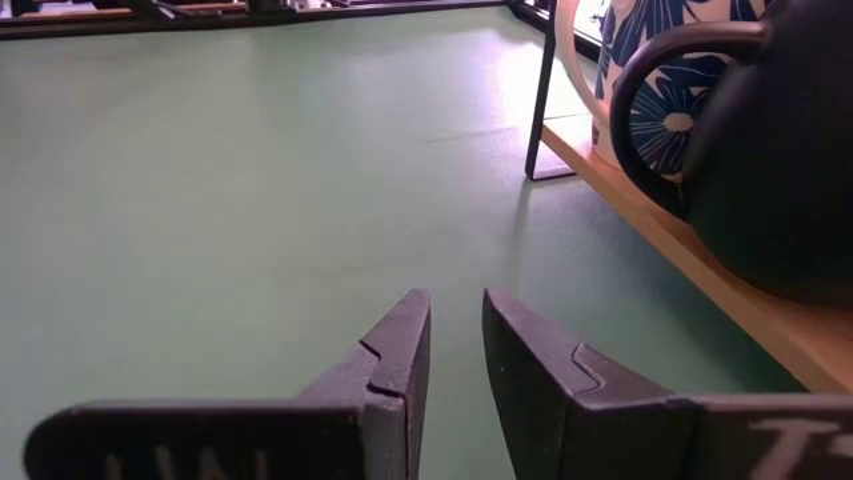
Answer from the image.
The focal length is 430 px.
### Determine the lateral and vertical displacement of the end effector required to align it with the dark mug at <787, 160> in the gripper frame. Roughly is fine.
right: 11 cm and up: 3 cm

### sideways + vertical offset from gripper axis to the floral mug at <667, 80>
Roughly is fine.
right: 10 cm and up: 6 cm

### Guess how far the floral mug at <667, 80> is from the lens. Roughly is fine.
around 20 cm

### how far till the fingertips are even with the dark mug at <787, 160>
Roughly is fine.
around 5 cm

